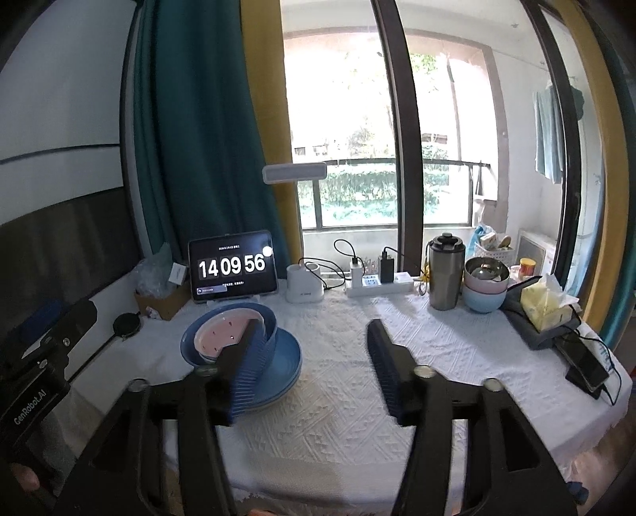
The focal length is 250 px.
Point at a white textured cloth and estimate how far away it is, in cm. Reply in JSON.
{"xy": [328, 445], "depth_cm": 25.9}
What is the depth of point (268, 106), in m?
0.529
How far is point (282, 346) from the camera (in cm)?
43.1
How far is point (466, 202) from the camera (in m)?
2.040
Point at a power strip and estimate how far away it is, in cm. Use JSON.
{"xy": [402, 282], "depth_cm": 62.8}
